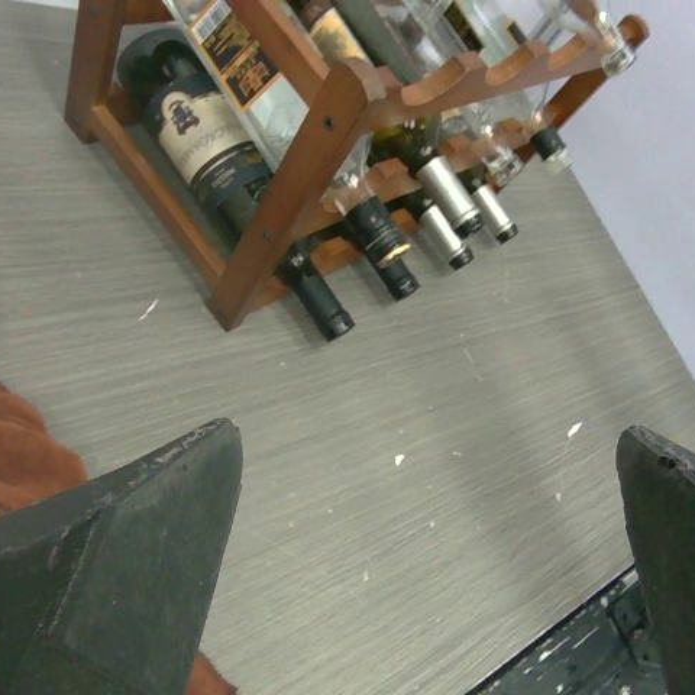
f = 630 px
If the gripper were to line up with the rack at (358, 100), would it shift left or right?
left
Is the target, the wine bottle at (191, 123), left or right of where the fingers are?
left
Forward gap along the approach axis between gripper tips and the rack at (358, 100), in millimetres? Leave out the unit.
234
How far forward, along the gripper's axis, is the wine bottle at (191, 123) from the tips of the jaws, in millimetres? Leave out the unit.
379
